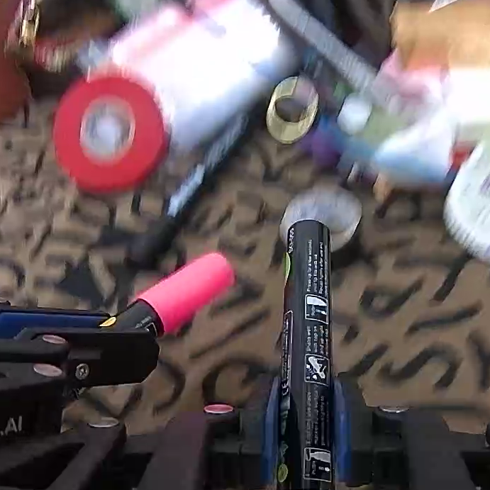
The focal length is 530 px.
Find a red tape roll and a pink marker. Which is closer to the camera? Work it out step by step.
Red tape roll: at (110, 136), depth ≈ 31.0 cm
Pink marker: at (162, 308), depth ≈ 19.4 cm
Comparison: 19.4 < 31.0
Closer to the camera: pink marker
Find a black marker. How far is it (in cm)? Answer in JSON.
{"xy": [146, 248], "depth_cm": 26.6}
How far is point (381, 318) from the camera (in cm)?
23.3
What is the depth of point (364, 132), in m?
0.262
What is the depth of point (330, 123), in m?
0.289
